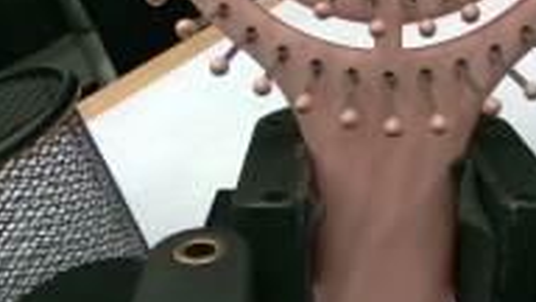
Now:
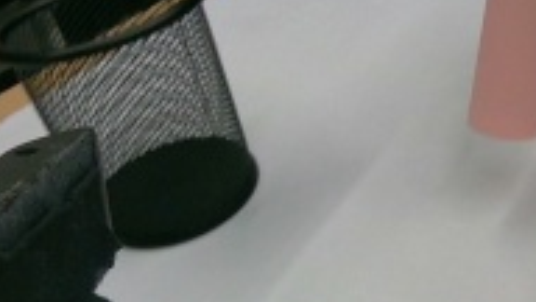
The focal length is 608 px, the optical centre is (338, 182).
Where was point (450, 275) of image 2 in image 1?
out of view
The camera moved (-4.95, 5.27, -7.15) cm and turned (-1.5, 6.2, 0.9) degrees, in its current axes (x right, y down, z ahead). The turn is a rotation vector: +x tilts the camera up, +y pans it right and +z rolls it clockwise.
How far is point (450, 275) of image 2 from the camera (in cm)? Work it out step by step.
Same point in image 1: out of view, so can't triangulate
Estimated depth ≈ 22.9 cm
